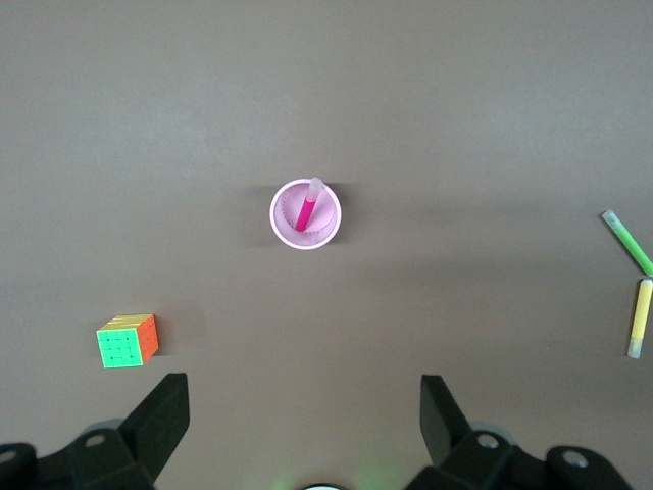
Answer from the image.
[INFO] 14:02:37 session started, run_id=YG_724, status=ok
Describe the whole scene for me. The camera looks down on a plain grey-brown surface with a few colourful objects spread across it. Some pen-like items, a puzzle cube and a round container are set well apart from each other. Two black gripper fingers reach in from the bottom edge.
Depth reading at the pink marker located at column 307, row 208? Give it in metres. 0.525
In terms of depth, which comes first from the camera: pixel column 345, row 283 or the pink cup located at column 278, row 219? pink cup located at column 278, row 219
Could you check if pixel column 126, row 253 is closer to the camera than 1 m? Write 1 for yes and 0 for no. 1
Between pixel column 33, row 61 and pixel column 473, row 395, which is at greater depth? pixel column 473, row 395
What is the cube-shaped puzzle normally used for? Twisting to match up its colours.
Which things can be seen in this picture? There is a pale pink cup with a pink marker in it, a puzzle cube, a green marker, a yellow marker and two black gripper fingers.
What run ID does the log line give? The run ID is YG_724.
